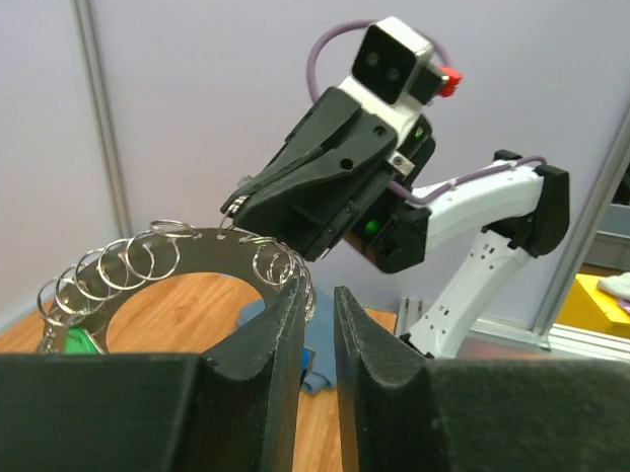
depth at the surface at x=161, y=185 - 95.2 centimeters
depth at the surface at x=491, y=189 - 43.2 centimeters
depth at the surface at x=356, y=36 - 69.4 centimeters
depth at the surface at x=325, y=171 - 22.3 centimeters
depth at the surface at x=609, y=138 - 65.2 centimeters
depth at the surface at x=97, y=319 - 16.5 centimeters
